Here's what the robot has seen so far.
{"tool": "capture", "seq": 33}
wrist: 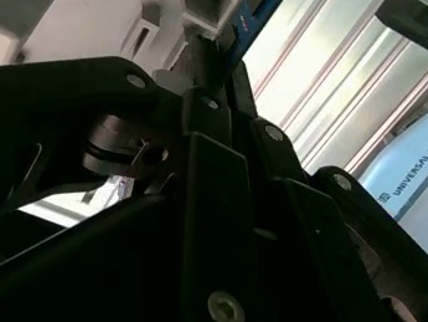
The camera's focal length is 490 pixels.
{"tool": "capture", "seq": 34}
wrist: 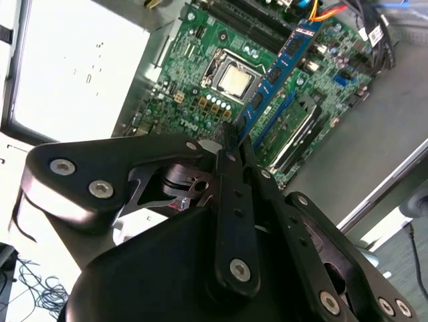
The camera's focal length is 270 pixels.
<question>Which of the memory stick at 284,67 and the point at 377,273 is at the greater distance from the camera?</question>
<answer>memory stick at 284,67</answer>
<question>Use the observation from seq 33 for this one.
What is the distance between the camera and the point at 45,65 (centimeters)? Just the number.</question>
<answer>10.1</answer>
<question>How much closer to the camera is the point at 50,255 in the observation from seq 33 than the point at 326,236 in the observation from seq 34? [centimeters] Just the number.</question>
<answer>3.5</answer>
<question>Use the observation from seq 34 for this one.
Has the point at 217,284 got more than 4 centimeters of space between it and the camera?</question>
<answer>Yes.</answer>
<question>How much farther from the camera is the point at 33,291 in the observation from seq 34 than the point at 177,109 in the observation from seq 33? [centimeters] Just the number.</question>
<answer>153.3</answer>
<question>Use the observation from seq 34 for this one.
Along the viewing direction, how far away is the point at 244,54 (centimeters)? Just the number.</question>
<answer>32.3</answer>
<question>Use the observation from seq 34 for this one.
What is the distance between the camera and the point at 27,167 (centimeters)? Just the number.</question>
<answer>7.0</answer>
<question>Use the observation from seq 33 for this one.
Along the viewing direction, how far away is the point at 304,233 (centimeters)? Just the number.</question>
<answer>9.3</answer>
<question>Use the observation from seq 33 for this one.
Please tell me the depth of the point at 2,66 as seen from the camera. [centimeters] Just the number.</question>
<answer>9.4</answer>
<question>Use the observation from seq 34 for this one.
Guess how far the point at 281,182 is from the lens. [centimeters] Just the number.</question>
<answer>42.0</answer>
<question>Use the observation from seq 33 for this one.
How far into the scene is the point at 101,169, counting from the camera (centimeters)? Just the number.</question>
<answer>11.1</answer>
